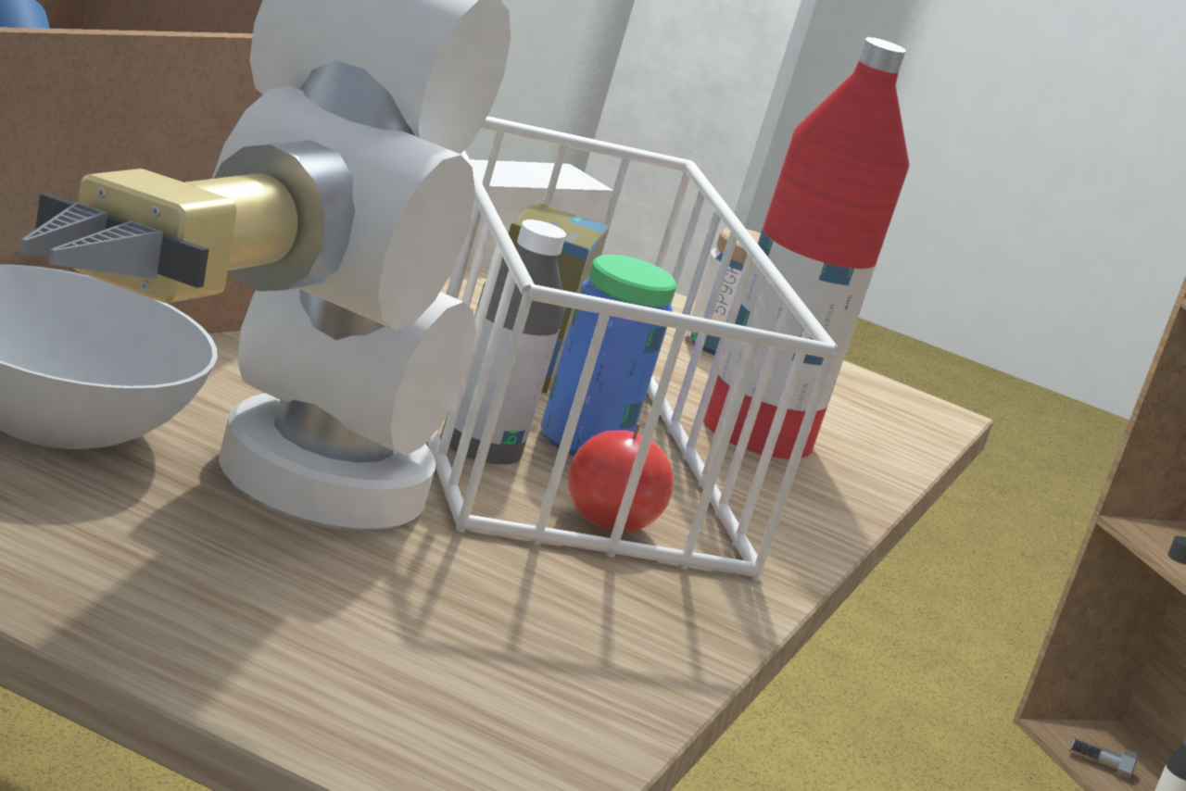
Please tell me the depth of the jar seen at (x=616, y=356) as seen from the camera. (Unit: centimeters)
167 cm
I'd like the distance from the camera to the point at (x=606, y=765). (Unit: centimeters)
130 cm
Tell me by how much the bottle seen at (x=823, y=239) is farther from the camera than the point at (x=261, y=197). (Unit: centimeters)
51 cm
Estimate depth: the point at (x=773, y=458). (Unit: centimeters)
181 cm
